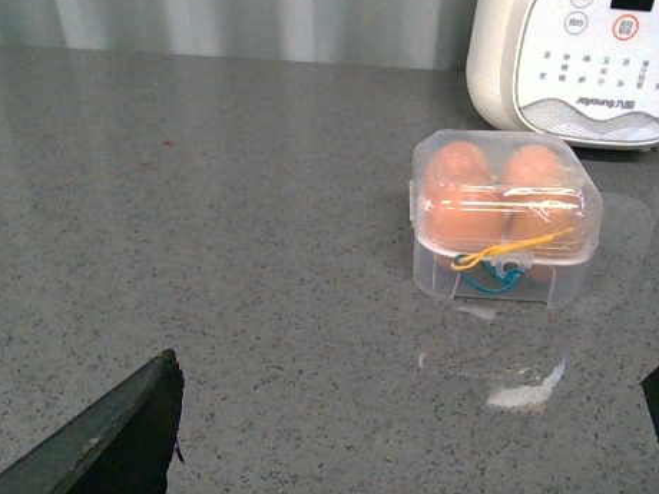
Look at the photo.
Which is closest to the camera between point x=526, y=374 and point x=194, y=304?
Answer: That's point x=526, y=374.
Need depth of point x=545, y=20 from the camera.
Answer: It's roughly 42 cm from the lens.
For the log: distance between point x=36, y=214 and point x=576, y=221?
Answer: About 34 cm, straight-line.
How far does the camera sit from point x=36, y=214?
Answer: Roughly 39 cm.
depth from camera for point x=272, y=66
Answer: Maybe 72 cm.
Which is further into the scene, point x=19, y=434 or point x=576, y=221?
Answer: Probably point x=576, y=221.
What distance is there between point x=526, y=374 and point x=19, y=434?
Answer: It's about 22 cm.
